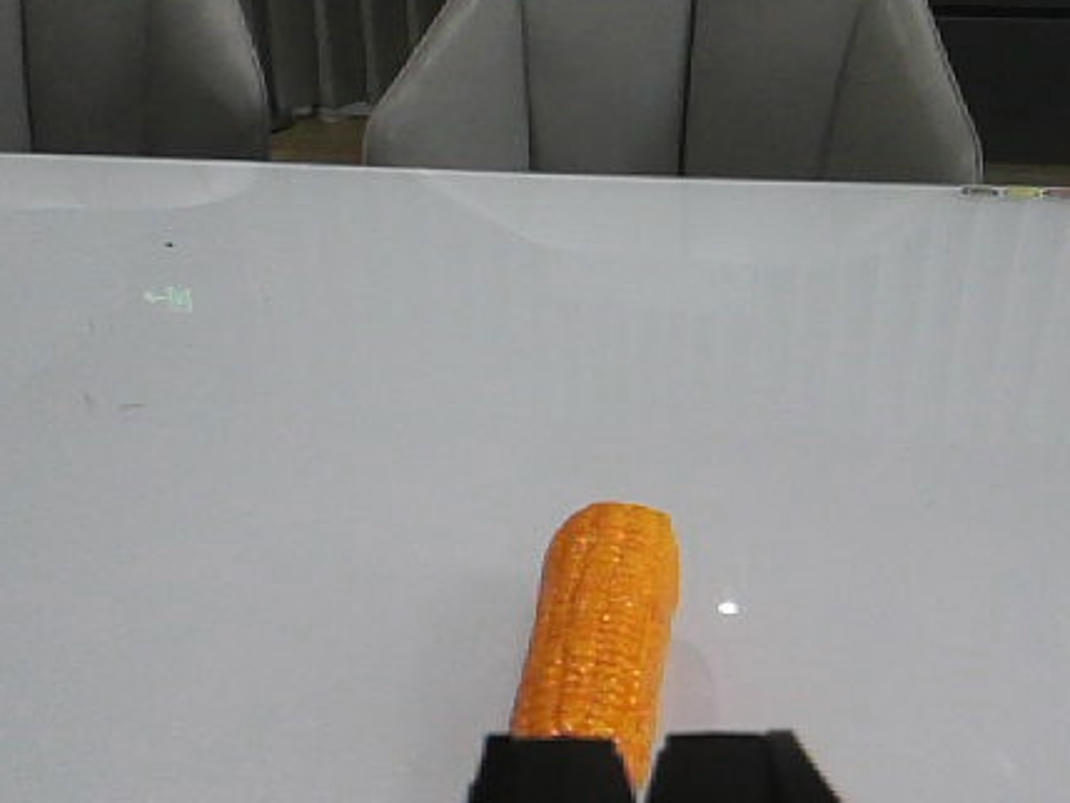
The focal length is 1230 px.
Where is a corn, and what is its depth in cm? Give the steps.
Location: (599, 622)
Opposite edges: (535, 628), (669, 655)
Apparent size = √((669 - 535)² + (655 - 628)²) = 137 px
Real size ≈ 4.1 cm
Depth = focal length · real size / apparent size = 1230 · 4.1 / 137 = 36.8 cm
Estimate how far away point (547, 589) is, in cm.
36.4
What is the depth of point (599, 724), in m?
0.31
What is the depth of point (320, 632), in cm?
40.8
